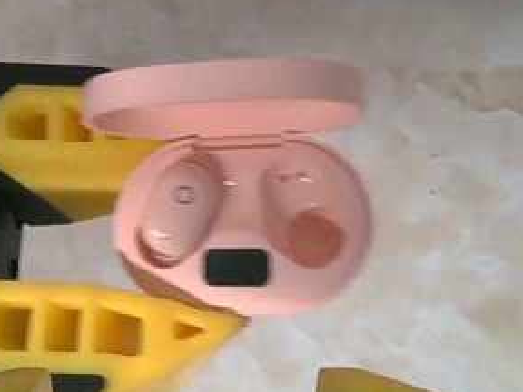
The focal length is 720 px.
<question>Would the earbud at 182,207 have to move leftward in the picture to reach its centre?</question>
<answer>no</answer>
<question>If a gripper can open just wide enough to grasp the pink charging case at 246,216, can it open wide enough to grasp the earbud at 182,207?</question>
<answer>yes</answer>
